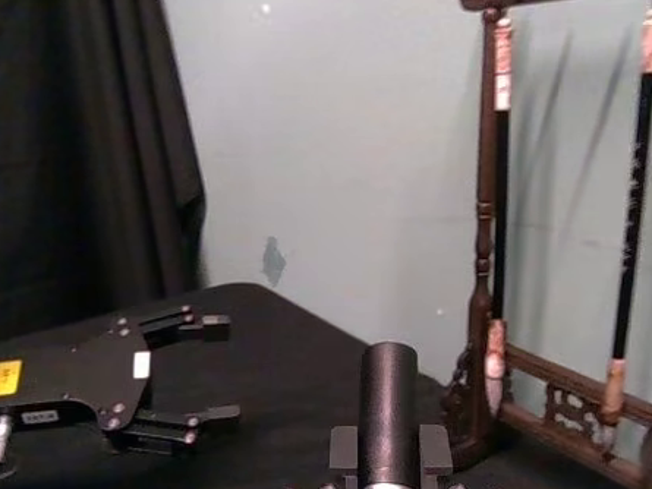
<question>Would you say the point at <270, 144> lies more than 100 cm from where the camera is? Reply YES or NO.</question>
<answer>NO</answer>
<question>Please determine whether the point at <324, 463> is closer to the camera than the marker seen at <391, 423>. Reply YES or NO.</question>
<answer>NO</answer>
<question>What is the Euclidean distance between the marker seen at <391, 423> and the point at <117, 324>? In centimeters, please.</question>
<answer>approximately 26.5 cm</answer>
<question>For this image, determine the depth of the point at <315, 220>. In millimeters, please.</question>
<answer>approximately 693 mm</answer>
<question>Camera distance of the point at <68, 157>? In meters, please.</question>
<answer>approximately 0.911 m</answer>
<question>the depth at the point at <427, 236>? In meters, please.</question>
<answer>approximately 0.535 m</answer>
